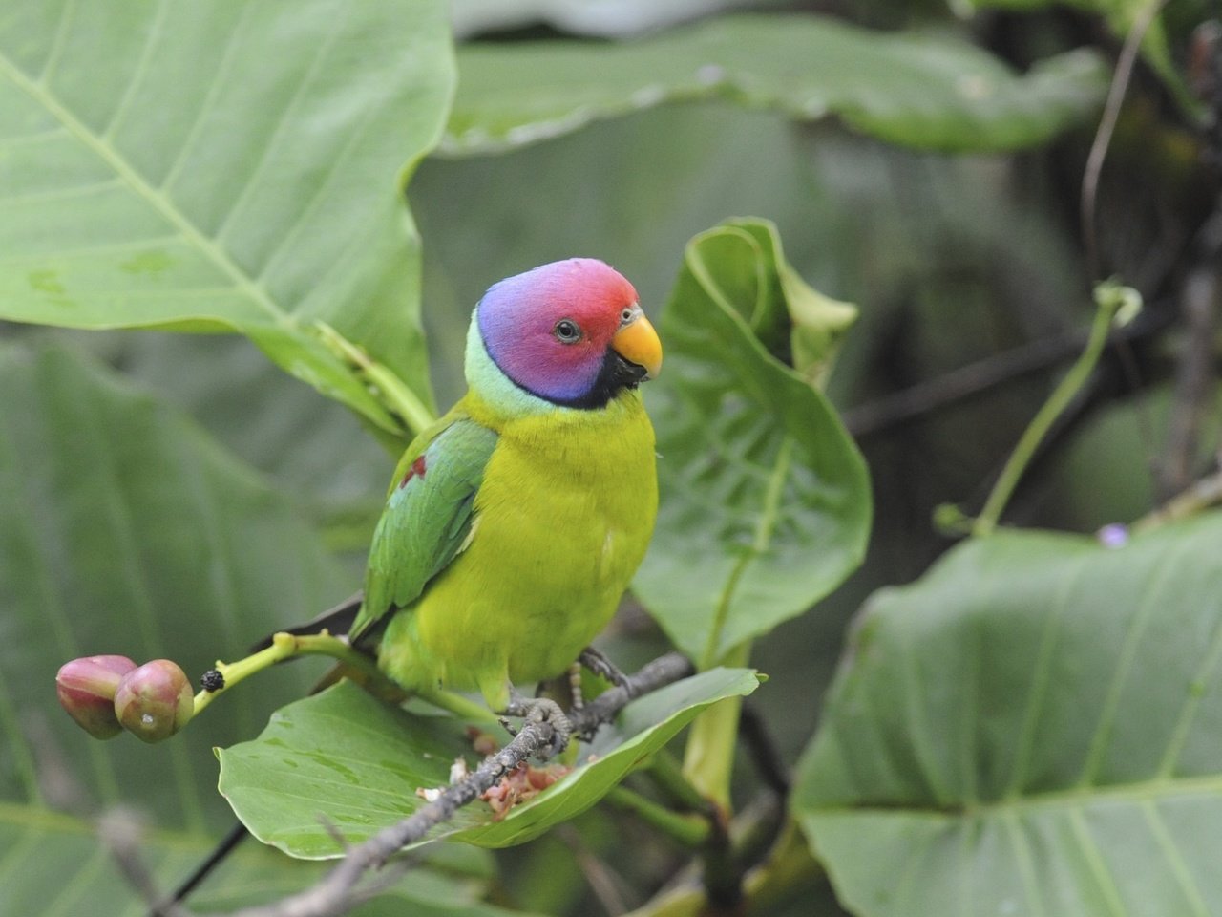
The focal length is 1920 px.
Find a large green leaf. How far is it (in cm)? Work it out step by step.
Position in the image: (772, 78)
Edges: (459, 83), (1105, 88)
Size in pixels = sqrt((1105 - 459)**2 + (88 - 83)**2) = 646 px
Real size ~ 20.9 cm
Depth = focal length * real size / size in pixels = 1920 * 20.9 / 646 = 62.1 cm
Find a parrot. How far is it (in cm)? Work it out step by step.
Position in the image: (520, 493)
Edges: (426, 698), (609, 266)
Size in pixels = sqrt((609 - 426)**2 + (698 - 266)**2) = 469 px
Real size ~ 10.9 cm
Depth = focal length * real size / size in pixels = 1920 * 10.9 / 469 = 44.6 cm
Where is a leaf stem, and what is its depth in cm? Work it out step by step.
Position in the image: (1057, 400)
Edges: (974, 535), (1126, 287)
Size in pixels = sqrt((1126 - 974)**2 + (535 - 287)**2) = 291 px
Real size ~ 8.4 cm
Depth = focal length * real size / size in pixels = 1920 * 8.4 / 291 = 55.4 cm
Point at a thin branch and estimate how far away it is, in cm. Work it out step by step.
Position in the image: (989, 374)
Edges: (845, 423), (1169, 310)
Size in pixels = sqrt((1169 - 845)**2 + (423 - 310)**2) = 343 px
Real size ~ 12.3 cm
Depth = focal length * real size / size in pixels = 1920 * 12.3 / 343 = 68.9 cm
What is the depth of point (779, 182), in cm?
74.6
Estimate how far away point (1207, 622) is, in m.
0.480
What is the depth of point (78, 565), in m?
0.525
